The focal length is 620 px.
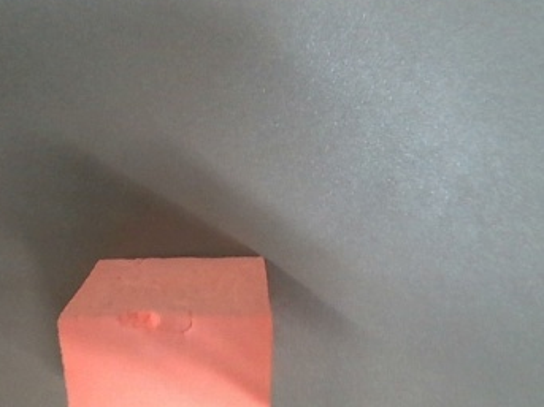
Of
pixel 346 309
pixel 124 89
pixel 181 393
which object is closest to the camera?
pixel 181 393

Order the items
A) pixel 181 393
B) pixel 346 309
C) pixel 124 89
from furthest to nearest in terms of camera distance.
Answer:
pixel 346 309, pixel 124 89, pixel 181 393

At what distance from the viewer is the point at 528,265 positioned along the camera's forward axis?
0.23 metres

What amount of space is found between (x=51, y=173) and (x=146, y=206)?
0.122 feet

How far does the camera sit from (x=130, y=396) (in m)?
0.17

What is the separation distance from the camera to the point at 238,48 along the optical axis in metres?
0.21

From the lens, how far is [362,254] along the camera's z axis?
9.02 inches

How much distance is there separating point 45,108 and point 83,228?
46mm

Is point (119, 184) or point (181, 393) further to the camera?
point (119, 184)

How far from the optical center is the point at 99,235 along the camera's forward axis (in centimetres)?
22.4

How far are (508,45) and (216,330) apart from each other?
0.14 m

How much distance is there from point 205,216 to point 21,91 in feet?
0.26

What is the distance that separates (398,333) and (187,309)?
0.315 feet

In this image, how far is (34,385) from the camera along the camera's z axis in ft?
0.78

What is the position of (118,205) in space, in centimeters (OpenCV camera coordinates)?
(-5.7, 0.1, 22.2)

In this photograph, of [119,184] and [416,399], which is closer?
[119,184]

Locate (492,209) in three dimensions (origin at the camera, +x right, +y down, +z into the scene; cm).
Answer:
(7.7, 0.3, 22.7)

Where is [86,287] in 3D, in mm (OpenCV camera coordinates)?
(-61, 28, 195)

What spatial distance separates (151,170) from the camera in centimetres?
22.0

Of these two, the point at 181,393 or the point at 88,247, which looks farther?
the point at 88,247

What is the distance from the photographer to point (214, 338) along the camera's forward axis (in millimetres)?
172

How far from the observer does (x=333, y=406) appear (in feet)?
0.79

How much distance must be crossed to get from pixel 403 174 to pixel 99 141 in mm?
109
